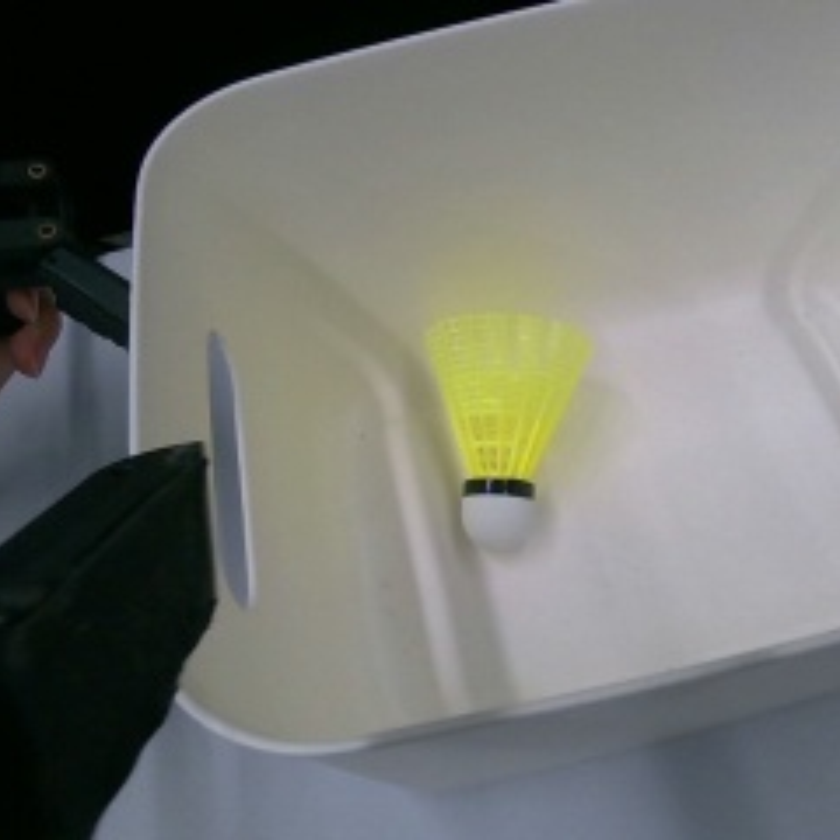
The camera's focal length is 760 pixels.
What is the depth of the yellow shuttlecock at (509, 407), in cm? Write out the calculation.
Actual size ≈ 8.5 cm
Opposite edges: (509, 313), (509, 547)
Size in the image = 547 − 313 = 234 px
Depth = focal length × actual size / size in the image = 760 × 8.5 / 234 = 27.6 cm
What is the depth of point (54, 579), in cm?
6.2
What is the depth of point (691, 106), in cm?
25.9
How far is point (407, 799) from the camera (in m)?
0.251
